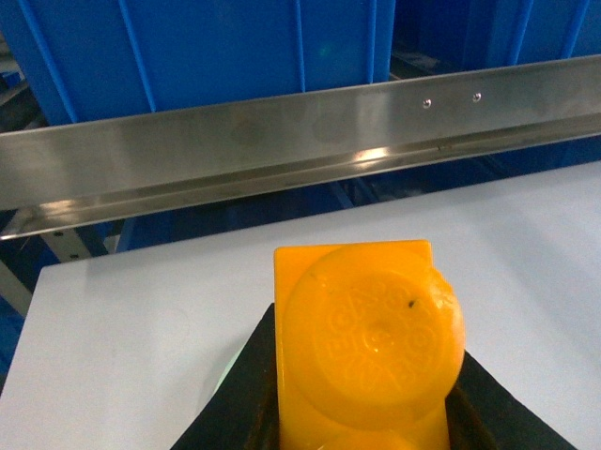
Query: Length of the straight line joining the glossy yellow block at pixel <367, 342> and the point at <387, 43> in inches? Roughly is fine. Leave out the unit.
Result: 14
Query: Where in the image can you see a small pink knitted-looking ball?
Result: No small pink knitted-looking ball in view.
